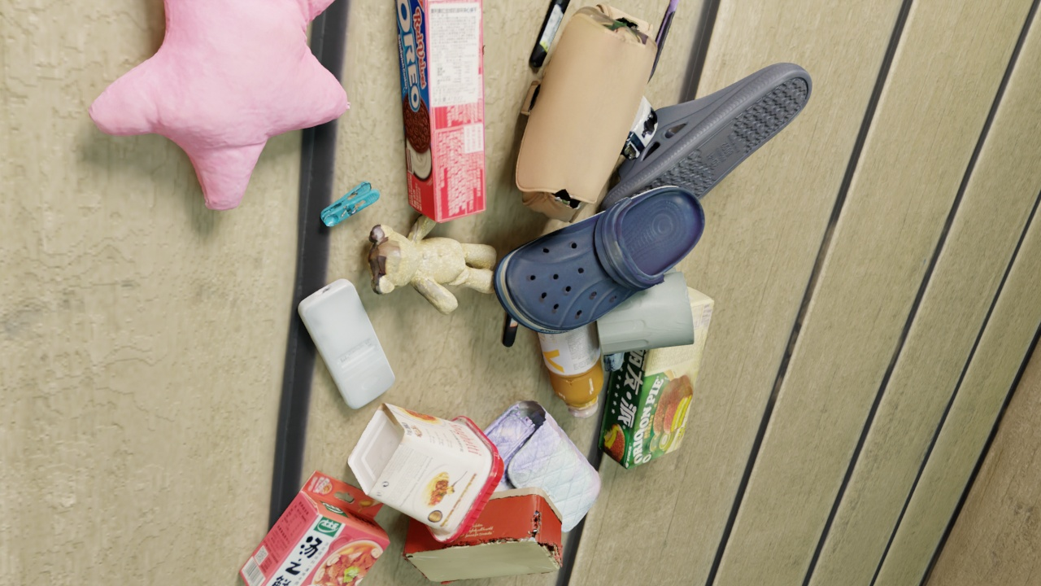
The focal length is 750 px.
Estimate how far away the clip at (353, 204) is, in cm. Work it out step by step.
Edges: (324, 225), (376, 188)
Real size ≈ 5.6 cm
Apparent size = √((376 − 324)² + (225 − 188)²) = 64 px
Depth = focal length × real size ÷ apparent size = 750 × 5.6 ÷ 64 = 65.6 cm
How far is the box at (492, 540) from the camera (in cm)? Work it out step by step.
Edges: (404, 543), (561, 528)
Real size ≈ 17.7 cm
Apparent size = √((561 − 404)² + (543 − 528)²) = 158 px
Depth = focal length × real size ÷ apparent size = 750 × 17.7 ÷ 158 = 84.0 cm
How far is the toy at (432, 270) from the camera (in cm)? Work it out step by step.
Edges: (368, 254), (494, 291)
Real size ≈ 12.7 cm
Apparent size = √((494 − 368)² + (291 − 254)²) = 131 px
Depth = focal length × real size ÷ apparent size = 750 × 12.7 ÷ 131 = 72.7 cm
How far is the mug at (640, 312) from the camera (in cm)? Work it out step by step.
Edges: (596, 321), (691, 310)
Real size ≈ 11.0 cm
Apparent size = √((691 − 596)² + (321 − 310)²) = 96 px
Depth = focal length × real size ÷ apparent size = 750 × 11.0 ÷ 96 = 85.9 cm
